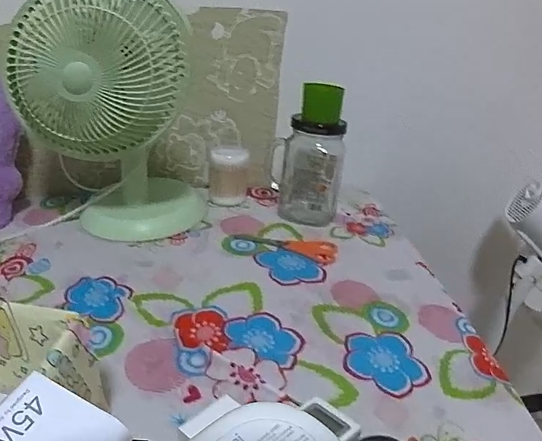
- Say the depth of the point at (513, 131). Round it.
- 74 centimeters
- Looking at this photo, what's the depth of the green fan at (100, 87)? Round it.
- 41 centimeters
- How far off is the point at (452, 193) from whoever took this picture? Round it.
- 79 centimeters
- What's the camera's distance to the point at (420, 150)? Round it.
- 74 centimeters
